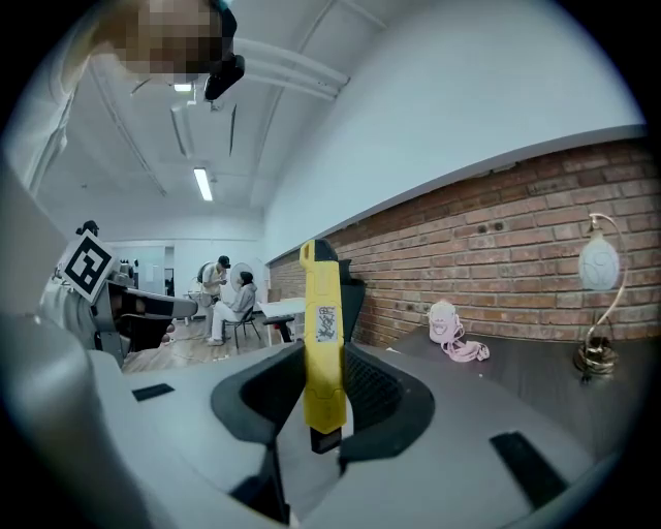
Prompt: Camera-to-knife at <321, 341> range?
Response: 0.10 m

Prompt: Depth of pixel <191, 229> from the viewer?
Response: 3.17 m

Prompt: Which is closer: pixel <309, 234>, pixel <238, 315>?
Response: pixel <309, 234>

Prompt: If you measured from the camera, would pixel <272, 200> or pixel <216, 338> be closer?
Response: pixel <216, 338>

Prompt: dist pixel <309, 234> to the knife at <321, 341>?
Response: 1.53 m

